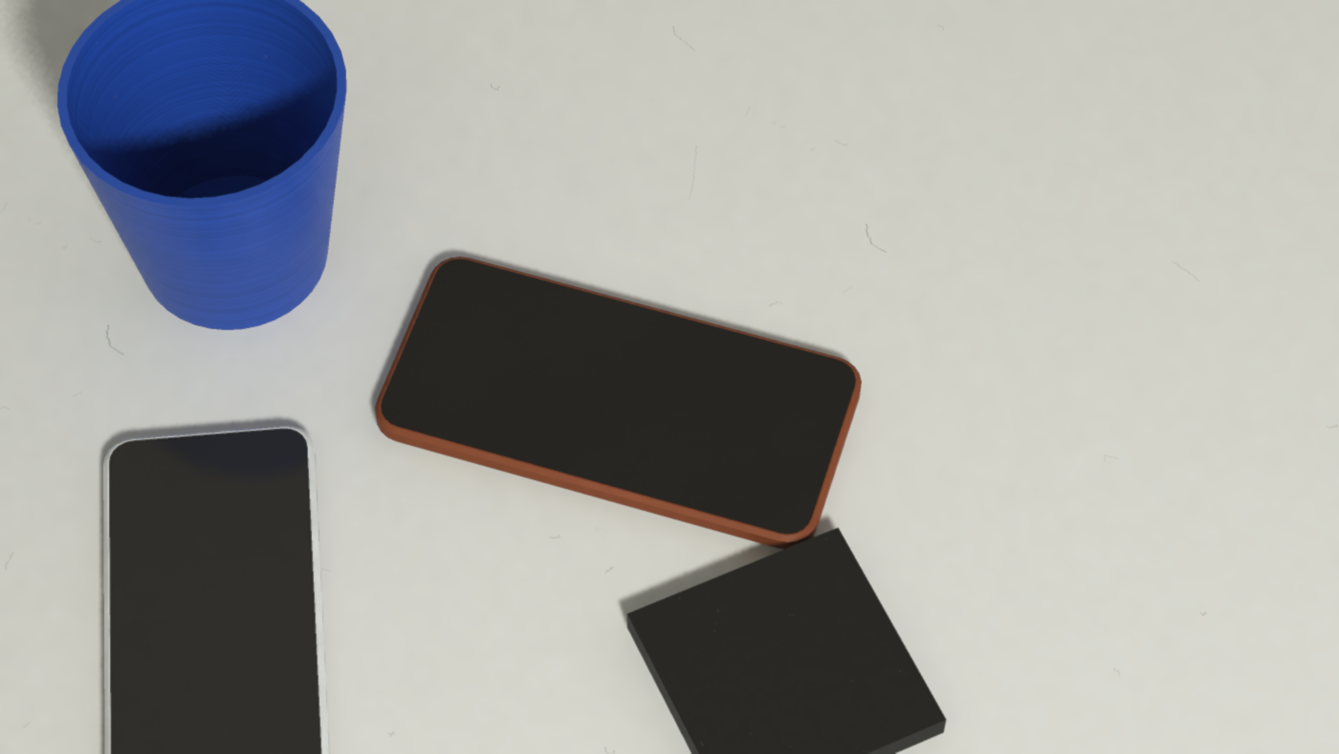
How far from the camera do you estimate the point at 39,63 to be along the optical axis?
3.518ft

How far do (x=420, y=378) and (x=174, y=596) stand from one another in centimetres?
11.0

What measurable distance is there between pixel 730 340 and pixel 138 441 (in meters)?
0.20

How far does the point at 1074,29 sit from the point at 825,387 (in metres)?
0.18

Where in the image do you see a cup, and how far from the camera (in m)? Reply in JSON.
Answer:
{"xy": [211, 137], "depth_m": 1.027}

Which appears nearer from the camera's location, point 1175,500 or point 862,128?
point 1175,500

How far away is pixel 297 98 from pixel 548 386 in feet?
0.42

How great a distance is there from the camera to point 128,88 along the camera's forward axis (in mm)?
991

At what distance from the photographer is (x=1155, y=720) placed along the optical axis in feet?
3.09

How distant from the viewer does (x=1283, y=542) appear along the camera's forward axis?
3.205 ft

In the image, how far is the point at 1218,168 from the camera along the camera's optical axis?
105.4 centimetres

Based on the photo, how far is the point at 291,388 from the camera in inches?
39.49

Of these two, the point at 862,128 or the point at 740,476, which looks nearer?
the point at 740,476

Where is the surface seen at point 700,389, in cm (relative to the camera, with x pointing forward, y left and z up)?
(99.5, -1.0, -0.4)

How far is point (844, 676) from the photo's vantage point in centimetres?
93.9

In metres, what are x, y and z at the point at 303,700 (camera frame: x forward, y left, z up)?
(0.934, 0.113, -0.100)

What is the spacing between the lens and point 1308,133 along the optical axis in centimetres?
106.3
